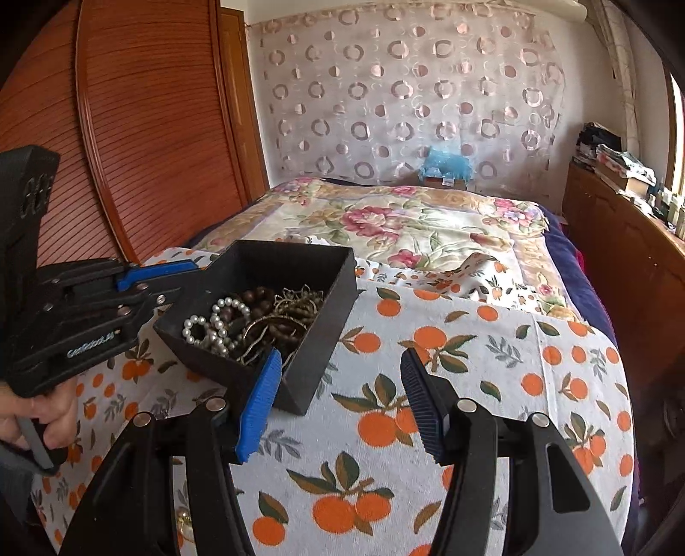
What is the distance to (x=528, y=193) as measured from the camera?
1.47 metres

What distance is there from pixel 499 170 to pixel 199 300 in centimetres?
197.0

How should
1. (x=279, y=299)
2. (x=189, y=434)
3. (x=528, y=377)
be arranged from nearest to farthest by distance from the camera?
1. (x=189, y=434)
2. (x=528, y=377)
3. (x=279, y=299)

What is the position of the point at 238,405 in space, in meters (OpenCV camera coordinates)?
(-0.034, 0.039, 0.077)

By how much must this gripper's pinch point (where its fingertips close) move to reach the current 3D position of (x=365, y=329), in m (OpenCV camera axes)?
(0.020, -0.002, 0.093)

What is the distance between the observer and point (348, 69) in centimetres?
140.0

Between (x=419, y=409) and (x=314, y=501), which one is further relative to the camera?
(x=314, y=501)

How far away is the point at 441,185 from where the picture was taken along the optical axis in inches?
60.69

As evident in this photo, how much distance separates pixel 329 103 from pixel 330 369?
2.03 meters

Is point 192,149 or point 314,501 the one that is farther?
point 192,149

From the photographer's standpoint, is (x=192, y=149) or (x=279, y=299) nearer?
(x=279, y=299)

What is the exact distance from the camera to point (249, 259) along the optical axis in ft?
0.83

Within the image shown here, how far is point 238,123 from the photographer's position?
1069 millimetres

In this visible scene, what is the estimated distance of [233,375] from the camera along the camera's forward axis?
0.15m

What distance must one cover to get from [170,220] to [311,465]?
1.07m

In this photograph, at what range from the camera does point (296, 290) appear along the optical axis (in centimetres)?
25.0

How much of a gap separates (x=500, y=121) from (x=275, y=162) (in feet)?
6.00

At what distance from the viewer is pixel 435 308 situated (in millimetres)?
228

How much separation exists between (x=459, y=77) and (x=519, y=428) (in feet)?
6.52

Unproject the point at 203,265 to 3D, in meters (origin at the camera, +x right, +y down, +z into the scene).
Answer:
(-0.192, -0.032, 0.332)

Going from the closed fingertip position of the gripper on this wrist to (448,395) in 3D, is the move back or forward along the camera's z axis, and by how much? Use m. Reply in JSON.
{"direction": "back", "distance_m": 0.046}

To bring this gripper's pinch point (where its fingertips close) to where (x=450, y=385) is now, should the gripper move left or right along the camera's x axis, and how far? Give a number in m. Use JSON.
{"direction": "right", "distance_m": 0.040}

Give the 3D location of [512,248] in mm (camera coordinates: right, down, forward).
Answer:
(609, -141, 787)

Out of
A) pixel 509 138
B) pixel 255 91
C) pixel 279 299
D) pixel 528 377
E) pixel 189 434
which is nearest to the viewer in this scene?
pixel 189 434

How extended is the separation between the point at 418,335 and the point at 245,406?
0.537 ft

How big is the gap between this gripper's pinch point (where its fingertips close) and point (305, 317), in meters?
0.09

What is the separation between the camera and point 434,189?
1159 mm
